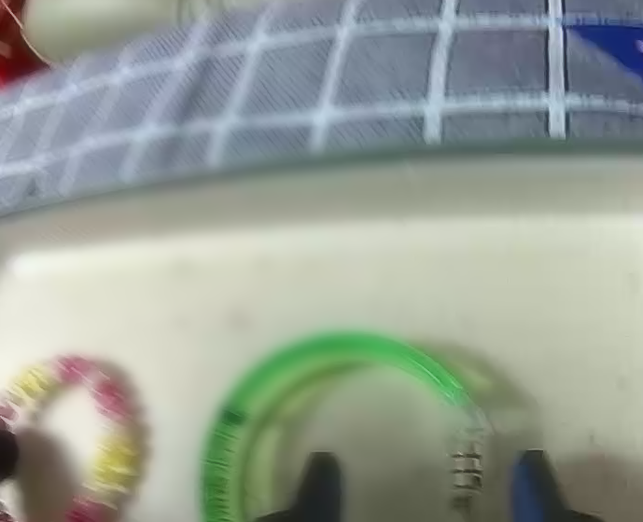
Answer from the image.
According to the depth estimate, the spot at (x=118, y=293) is 0.194m from the camera.
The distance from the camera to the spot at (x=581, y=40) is 0.173m.
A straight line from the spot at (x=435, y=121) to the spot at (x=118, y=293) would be 0.121m long.
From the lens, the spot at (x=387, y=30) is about 0.204m away.
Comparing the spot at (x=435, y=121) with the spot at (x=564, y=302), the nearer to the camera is the spot at (x=564, y=302).
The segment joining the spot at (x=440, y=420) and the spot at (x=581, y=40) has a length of 0.137m.
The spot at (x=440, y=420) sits 0.137m from the camera.
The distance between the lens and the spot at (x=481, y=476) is 0.118m.
